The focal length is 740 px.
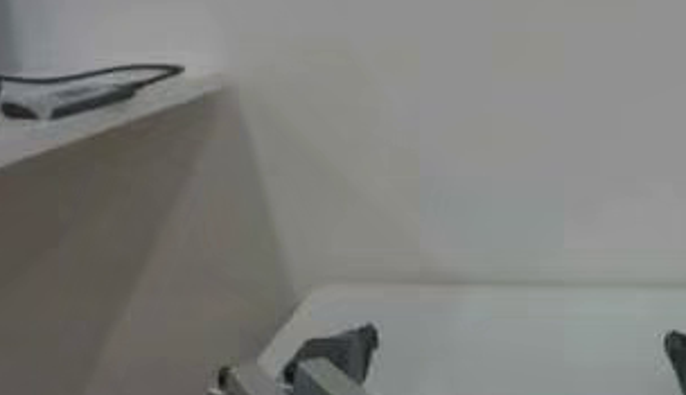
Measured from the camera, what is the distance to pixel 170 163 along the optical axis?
2.509 feet

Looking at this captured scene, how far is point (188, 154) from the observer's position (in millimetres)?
757

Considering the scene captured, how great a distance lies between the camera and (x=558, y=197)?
2.156ft

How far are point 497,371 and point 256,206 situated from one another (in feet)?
1.004

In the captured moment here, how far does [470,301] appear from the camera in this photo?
0.661m

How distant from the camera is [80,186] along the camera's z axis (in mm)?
802

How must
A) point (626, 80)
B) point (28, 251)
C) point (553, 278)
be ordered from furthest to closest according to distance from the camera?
point (28, 251), point (553, 278), point (626, 80)

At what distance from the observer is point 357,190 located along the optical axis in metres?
0.715

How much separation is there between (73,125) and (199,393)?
404 mm

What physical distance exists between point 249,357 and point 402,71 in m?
0.341

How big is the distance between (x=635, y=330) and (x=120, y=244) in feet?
1.685

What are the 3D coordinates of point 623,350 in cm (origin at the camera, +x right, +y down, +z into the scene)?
(21.7, 12.0, 55.0)

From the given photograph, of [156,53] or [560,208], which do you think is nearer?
[560,208]

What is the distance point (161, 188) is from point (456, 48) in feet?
1.067

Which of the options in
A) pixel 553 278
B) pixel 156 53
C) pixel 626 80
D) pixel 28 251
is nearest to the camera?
pixel 626 80

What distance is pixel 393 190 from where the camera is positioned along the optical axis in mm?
704

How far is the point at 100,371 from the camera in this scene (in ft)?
2.834

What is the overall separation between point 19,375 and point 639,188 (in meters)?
0.691

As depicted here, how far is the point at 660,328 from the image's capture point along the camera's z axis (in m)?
0.572

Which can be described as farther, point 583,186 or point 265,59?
point 265,59

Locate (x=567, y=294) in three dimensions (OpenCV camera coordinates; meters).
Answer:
(0.202, 0.088, 0.647)

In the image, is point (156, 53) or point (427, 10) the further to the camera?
point (156, 53)

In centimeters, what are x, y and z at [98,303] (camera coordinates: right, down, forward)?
(-24.5, 10.8, 83.8)
